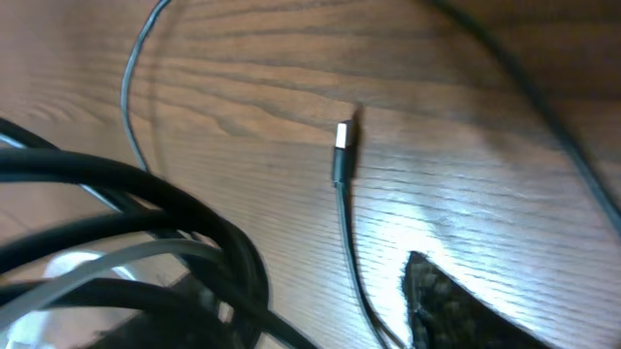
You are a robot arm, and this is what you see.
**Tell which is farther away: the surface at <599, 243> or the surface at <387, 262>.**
The surface at <387, 262>.

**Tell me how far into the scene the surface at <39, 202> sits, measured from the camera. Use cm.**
46.9 cm.

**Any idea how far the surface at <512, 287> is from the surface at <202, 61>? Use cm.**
21.9 cm.

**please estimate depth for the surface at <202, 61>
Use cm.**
21.4 cm.

